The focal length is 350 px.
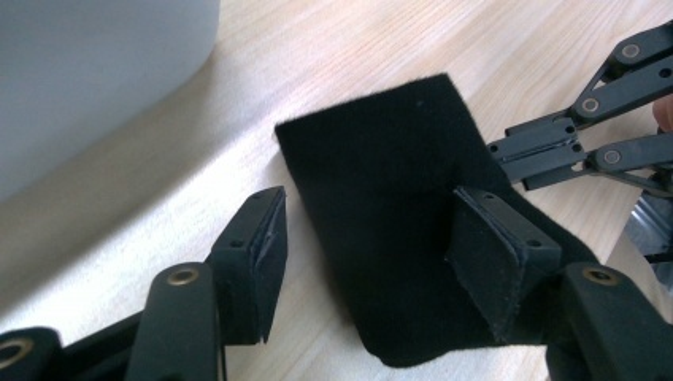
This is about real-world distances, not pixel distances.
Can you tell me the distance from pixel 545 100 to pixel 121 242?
0.692ft

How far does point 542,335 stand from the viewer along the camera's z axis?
0.07 meters

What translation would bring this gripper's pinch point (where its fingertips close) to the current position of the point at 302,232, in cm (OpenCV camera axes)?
(-2.3, 0.8, 1.7)

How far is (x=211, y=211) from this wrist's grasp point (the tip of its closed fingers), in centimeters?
5.5

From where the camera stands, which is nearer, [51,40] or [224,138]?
[51,40]

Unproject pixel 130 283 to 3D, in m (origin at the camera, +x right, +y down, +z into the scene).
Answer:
(-0.066, 0.030, 0.109)

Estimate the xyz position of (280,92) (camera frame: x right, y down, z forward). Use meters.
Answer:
(-0.023, -0.040, 0.141)

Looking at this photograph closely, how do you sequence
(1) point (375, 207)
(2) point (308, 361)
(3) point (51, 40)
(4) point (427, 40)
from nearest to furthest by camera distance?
1. (3) point (51, 40)
2. (1) point (375, 207)
3. (2) point (308, 361)
4. (4) point (427, 40)

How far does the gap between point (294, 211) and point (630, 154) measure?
0.409ft

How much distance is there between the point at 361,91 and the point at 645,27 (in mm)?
229

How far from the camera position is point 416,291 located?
0.10m

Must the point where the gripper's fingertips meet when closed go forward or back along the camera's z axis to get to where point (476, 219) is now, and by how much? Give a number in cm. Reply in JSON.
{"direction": "back", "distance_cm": 3.1}

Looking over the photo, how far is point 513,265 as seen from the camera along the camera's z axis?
0.07 m

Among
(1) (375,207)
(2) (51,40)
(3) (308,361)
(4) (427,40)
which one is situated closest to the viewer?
(2) (51,40)

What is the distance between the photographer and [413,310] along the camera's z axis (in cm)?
9.6

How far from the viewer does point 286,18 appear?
0.15m

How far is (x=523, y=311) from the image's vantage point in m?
0.07

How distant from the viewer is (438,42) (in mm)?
174

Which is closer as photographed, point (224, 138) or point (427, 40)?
point (224, 138)

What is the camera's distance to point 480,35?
18.4 centimetres

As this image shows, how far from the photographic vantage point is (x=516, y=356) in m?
0.15

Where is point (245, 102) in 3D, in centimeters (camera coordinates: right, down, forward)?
(-3.6, -3.5, 13.5)

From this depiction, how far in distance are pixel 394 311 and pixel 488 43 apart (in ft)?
0.52

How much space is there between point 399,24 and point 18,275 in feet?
0.58

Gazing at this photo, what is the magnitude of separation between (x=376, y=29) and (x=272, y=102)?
66 millimetres

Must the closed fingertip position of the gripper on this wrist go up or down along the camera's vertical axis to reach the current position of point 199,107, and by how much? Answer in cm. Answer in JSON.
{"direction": "up", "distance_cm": 3.9}

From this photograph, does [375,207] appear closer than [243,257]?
No
